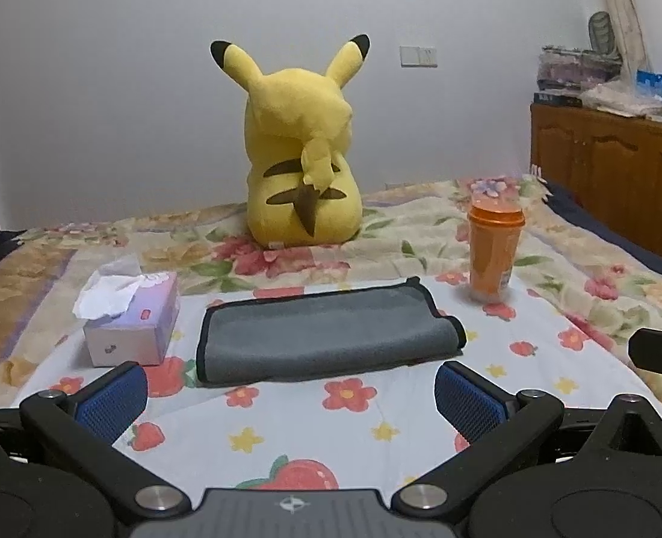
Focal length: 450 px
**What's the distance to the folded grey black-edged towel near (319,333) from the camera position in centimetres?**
52.5 cm

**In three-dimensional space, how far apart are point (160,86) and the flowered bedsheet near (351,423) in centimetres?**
165.0 cm

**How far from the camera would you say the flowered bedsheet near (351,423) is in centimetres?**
40.0 cm

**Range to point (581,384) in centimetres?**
42.4 cm

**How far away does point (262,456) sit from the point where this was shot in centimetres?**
36.0 cm

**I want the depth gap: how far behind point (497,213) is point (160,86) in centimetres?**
104.1 cm

